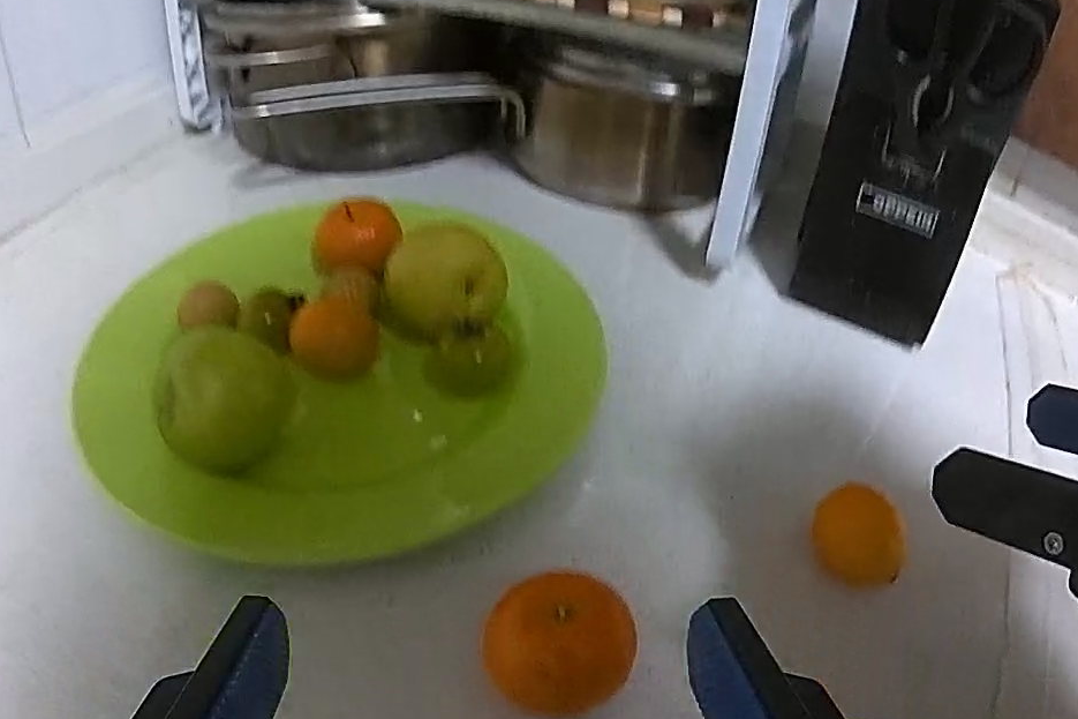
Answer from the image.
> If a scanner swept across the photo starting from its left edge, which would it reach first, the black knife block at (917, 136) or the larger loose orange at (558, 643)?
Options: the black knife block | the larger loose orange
the larger loose orange
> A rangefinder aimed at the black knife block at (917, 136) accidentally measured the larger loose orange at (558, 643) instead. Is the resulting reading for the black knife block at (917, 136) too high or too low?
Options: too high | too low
too low
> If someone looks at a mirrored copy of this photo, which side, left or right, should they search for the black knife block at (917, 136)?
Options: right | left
left
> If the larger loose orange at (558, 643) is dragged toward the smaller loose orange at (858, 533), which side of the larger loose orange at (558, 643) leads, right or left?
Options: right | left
right
